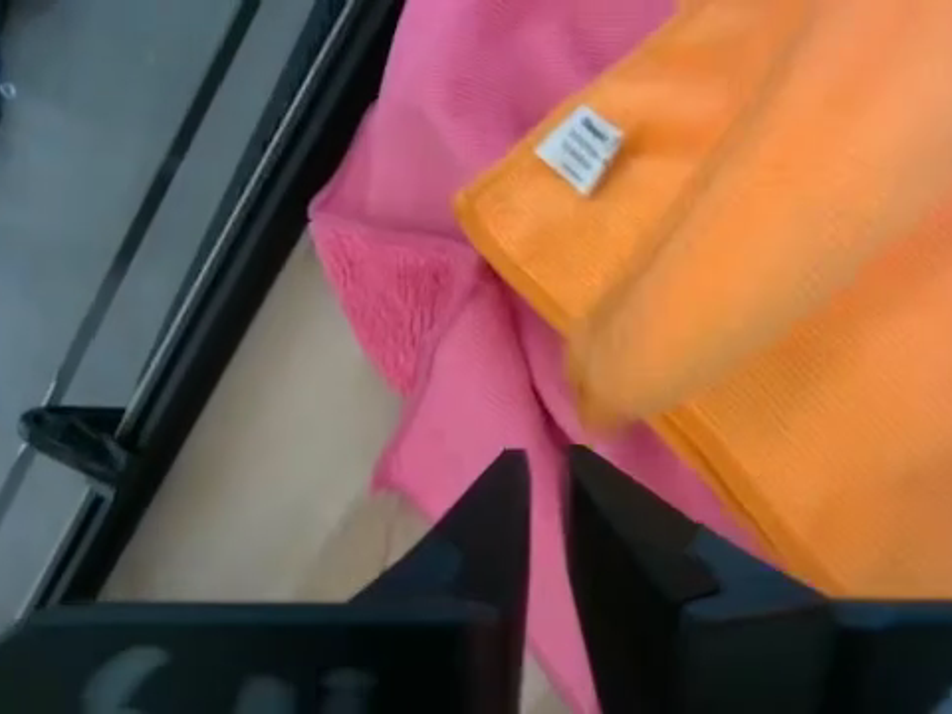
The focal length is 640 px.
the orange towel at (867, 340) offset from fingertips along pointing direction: 0.044 meters.
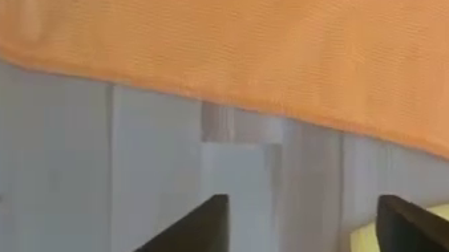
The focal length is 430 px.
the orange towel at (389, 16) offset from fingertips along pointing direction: 0.156 meters.
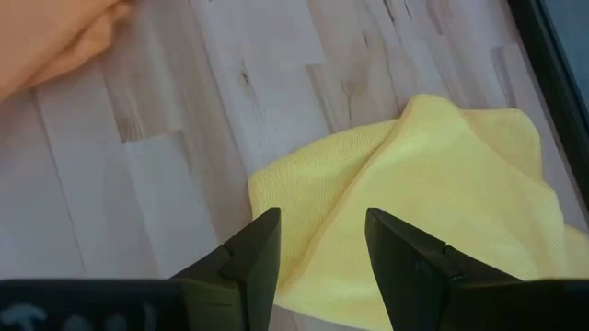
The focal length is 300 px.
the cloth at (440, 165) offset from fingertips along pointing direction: 0.150 meters.
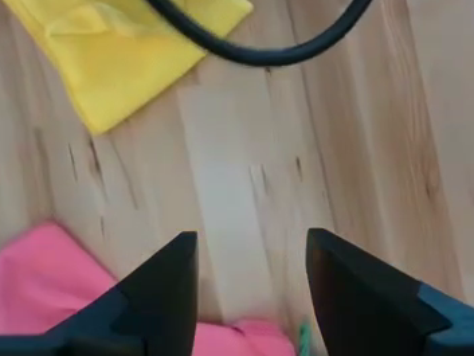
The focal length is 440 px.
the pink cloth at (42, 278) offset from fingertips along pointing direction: 0.214 meters.
